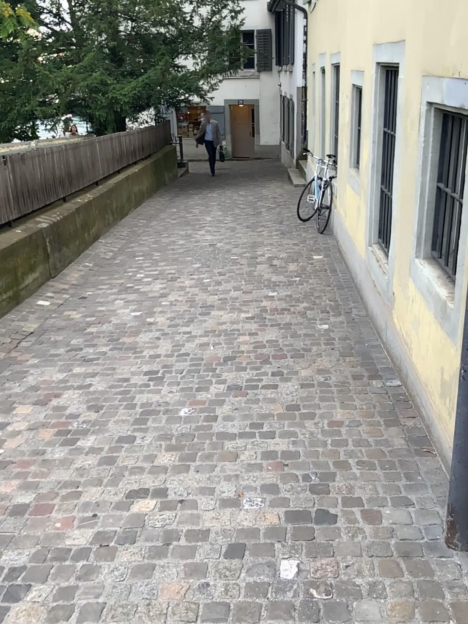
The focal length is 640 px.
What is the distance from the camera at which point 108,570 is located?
2270 millimetres

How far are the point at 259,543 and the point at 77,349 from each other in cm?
258

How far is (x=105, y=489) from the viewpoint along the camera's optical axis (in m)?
2.79

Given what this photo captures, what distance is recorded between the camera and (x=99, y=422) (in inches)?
135

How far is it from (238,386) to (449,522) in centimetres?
170

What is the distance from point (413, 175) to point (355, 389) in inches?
48.4

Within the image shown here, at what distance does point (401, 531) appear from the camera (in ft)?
7.72

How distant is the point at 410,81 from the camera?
3467 mm

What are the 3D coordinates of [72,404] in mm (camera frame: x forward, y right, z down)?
(3684, -923, 529)

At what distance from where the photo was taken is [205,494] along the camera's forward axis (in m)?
2.70

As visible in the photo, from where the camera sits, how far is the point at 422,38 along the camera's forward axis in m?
3.08

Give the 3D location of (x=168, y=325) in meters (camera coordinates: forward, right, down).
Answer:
(4.99, -0.50, 0.11)

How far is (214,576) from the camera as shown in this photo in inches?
86.7

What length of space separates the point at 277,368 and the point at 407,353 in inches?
33.8

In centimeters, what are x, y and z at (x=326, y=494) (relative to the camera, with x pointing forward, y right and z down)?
(262, 38, 75)

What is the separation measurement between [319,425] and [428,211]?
4.08ft

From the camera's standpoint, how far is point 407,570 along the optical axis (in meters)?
2.15
